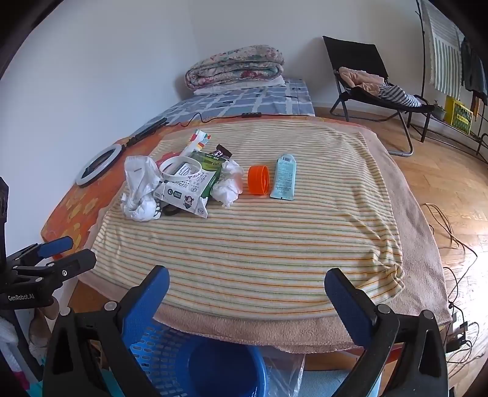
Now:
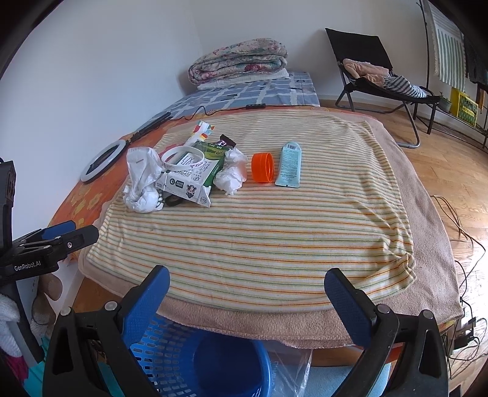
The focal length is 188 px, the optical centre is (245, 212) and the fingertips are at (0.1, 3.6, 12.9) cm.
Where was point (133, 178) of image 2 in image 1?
[131, 187]
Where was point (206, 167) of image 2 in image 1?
[203, 178]
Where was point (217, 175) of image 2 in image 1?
[214, 186]
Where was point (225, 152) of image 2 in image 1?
[222, 163]
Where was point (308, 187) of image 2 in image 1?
[302, 199]
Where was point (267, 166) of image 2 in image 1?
[262, 179]
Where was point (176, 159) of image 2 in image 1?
[174, 169]
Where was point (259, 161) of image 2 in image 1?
[255, 173]
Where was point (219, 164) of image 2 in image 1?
[216, 176]
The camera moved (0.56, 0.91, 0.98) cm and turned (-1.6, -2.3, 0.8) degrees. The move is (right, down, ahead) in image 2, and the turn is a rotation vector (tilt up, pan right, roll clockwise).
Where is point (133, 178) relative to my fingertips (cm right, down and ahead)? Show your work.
Match in image 1: (131, 187)
Lens distortion: too large to triangulate
Depth by eye ≈ 28.5 cm
Right of the camera ≈ -19.7 cm
Down from the camera ≈ -6.0 cm
Offset = (right, down, depth) - fingertips = (-19.7, -6.0, 28.5) - (0.1, 3.6, 12.9) = (-19.8, -9.6, 15.6) cm
Would the fingertips close on that exact spot? no
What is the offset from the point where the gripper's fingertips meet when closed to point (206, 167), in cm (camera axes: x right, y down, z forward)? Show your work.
Match in image 1: (203, 178)
Lens distortion: small
With the camera's turn undone = (203, 178) rotated by (1.6, 2.3, -0.8) degrees = (210, 173)
Disparity in y = 173 - 167 = 6 px, too small to triangulate
Depth by eye ≈ 29.2 cm
Right of the camera ≈ -6.4 cm
Down from the camera ≈ -7.2 cm
Offset = (right, down, depth) - fingertips = (-6.4, -7.2, 29.2) - (0.1, 3.6, 12.9) = (-6.5, -10.8, 16.3) cm
Would the fingertips close on that exact spot? no
